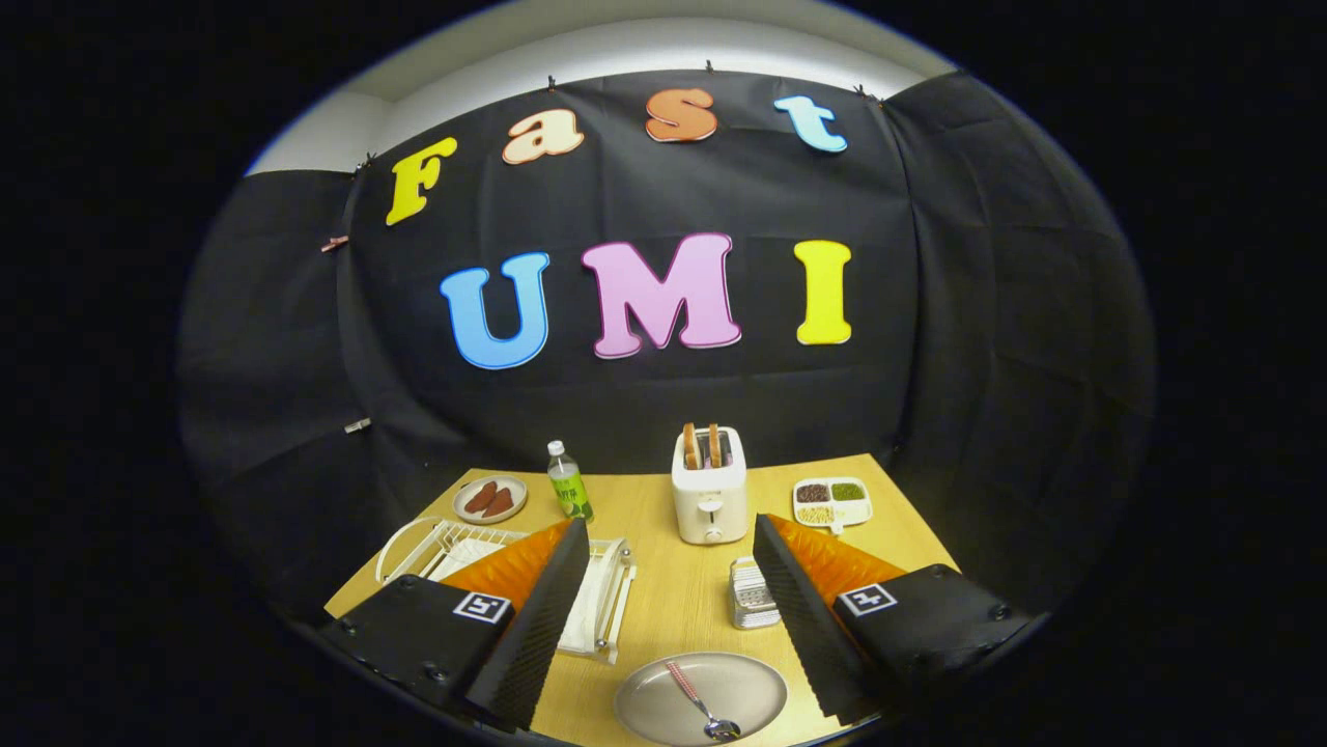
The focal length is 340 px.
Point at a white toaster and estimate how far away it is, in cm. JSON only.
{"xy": [707, 491], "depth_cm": 50.1}
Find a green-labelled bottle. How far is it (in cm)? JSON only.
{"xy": [564, 473], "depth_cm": 59.5}
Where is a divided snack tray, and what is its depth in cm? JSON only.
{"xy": [831, 512], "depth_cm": 55.7}
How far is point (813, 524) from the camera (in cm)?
53.7
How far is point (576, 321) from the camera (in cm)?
78.1
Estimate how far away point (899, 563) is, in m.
0.387
